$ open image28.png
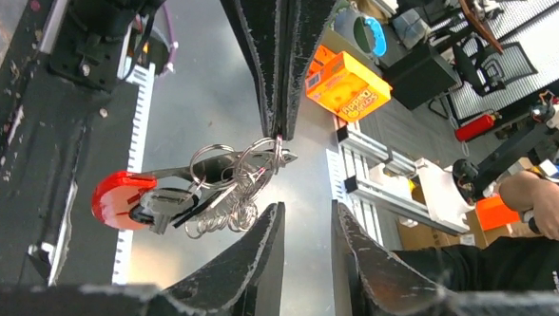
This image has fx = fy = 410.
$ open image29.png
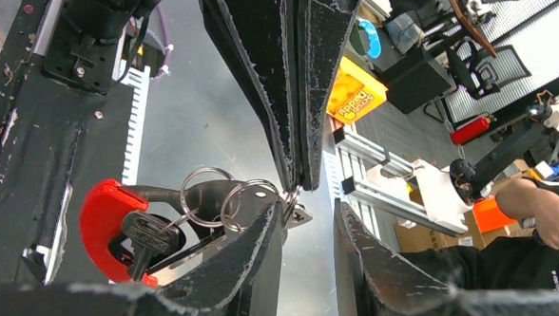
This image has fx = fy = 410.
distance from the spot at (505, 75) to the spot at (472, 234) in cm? In the real scene, the spot at (505, 75) and the spot at (472, 234) are separated by 227.5cm, point to point.
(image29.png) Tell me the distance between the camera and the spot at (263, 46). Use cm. In camera coordinates, the spot at (263, 46) has a depth of 11.2cm.
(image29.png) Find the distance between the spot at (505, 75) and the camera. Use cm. Measured from the camera, the spot at (505, 75) is 358.6cm away.
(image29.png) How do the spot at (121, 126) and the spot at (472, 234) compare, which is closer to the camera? Depth-wise, of the spot at (121, 126) and the spot at (472, 234), the nearer is the spot at (121, 126).
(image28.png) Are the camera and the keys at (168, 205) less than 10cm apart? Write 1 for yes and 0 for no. 0
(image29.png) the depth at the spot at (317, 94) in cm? From the lens, the spot at (317, 94) is about 12.8cm away.
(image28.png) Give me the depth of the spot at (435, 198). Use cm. The camera sees the spot at (435, 198) at a depth of 88.5cm.
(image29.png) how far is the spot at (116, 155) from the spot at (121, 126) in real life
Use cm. Taking depth into account, the spot at (121, 126) and the spot at (116, 155) are 4.0cm apart.
